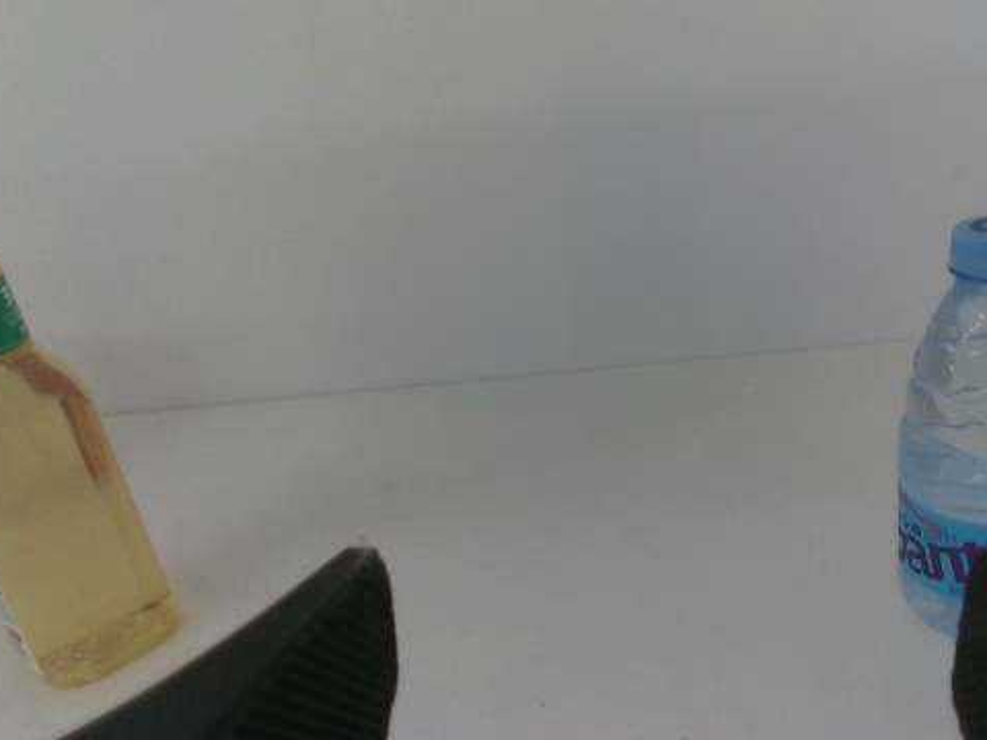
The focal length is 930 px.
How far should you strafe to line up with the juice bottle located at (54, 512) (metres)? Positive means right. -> -0.242
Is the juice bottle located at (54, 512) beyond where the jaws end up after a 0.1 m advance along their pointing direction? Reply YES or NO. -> YES
